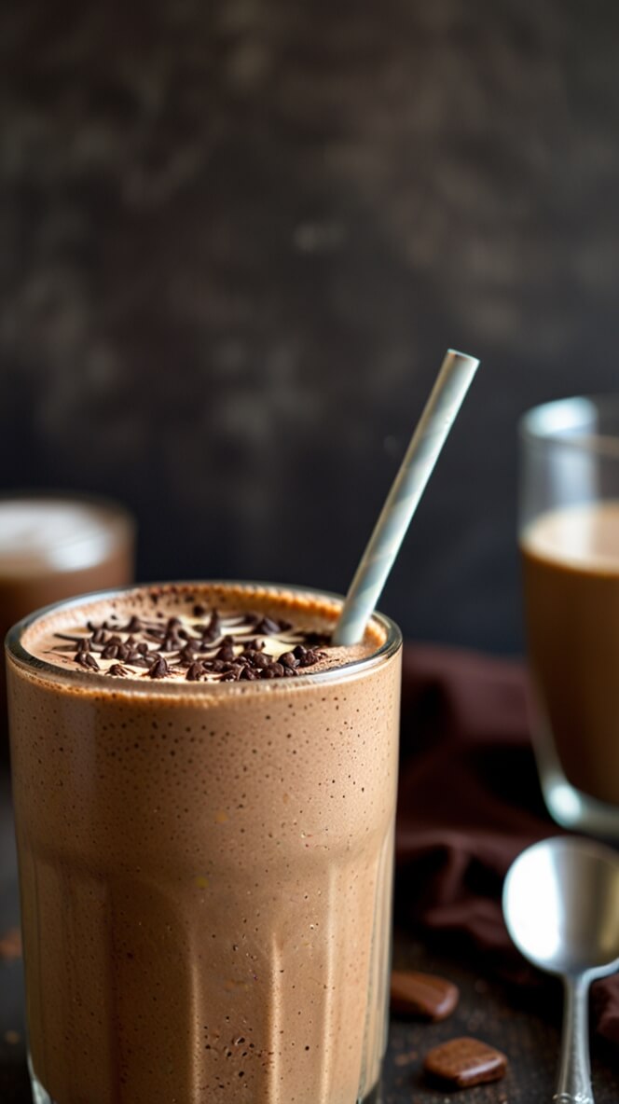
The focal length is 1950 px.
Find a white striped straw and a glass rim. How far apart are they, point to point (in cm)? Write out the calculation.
White striped straw: at (404, 495), depth ~ 41.8 cm
Glass rim: at (190, 688), depth ~ 39.3 cm
Offset across the image ~ 5.9 cm
Depth offset = 41.8 - 39.3 = 2.5 cm
Total distance = sqrt(offset across the image**2 + depth offset**2) = sqrt(5.9**2 + 2.5**2) = 6.4 cm
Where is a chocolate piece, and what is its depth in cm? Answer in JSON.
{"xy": [464, 1062], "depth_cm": 45.2}
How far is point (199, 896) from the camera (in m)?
0.40
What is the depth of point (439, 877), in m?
0.52
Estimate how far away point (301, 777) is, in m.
0.40
